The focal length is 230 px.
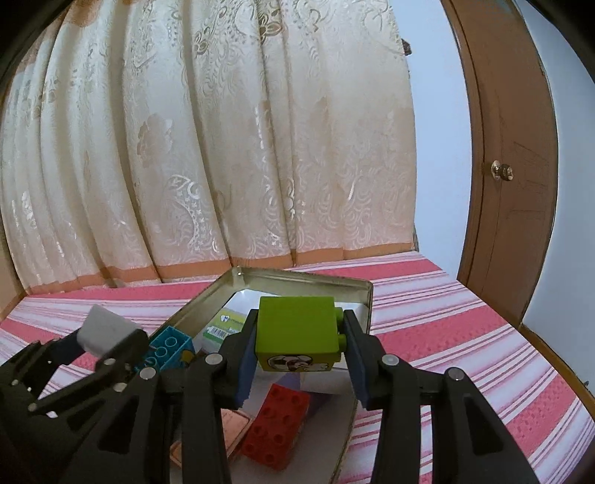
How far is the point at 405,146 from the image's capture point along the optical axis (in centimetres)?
33.9

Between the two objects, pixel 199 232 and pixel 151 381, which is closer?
pixel 151 381

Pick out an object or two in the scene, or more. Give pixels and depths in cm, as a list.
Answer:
- open metal tin [298, 278]: 29.9 cm
- lime-green toy brick [298, 328]: 10.2 cm
- red brick [277, 427]: 12.3 cm

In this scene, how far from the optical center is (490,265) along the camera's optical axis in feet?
1.960

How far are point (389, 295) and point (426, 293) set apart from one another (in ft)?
0.207

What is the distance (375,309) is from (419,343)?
0.084m

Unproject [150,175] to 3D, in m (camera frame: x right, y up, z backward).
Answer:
(-0.253, 0.136, -0.308)

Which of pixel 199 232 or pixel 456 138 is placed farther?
pixel 456 138

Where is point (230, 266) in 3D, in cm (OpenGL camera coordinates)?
(-12.7, -1.9, -40.8)

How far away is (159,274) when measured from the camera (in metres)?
0.393

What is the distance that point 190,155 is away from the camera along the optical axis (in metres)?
0.301

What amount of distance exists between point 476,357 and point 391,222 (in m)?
0.294

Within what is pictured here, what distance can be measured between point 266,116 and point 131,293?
40.0 centimetres

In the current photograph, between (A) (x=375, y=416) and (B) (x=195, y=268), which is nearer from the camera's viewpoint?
(A) (x=375, y=416)

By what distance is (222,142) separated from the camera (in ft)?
1.039

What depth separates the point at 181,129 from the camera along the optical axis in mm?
280

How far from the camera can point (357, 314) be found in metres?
0.265

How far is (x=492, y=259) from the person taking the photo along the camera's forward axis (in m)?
0.588
